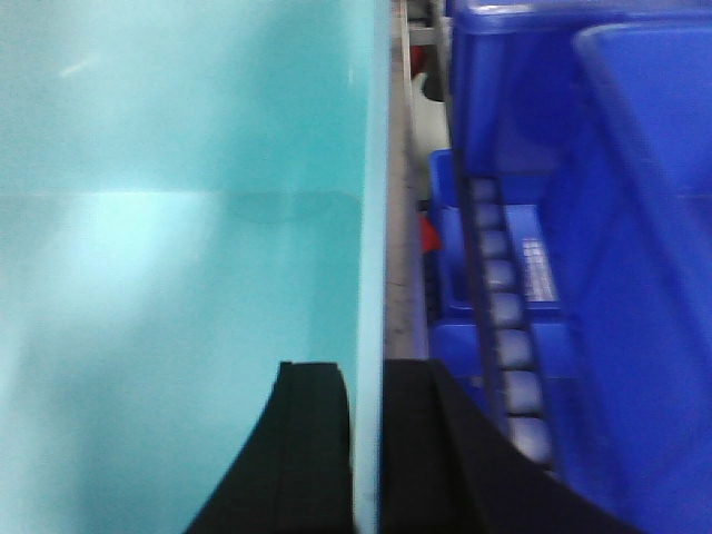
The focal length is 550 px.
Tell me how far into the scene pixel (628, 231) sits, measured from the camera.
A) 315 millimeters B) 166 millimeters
A
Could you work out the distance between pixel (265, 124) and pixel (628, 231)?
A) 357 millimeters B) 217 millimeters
B
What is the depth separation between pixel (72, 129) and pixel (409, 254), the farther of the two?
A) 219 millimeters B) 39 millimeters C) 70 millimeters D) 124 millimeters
A
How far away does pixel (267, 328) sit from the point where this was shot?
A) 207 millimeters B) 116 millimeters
A
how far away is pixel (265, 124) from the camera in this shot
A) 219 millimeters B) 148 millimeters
A
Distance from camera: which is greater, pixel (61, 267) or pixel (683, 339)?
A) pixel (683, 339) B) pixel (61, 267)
A
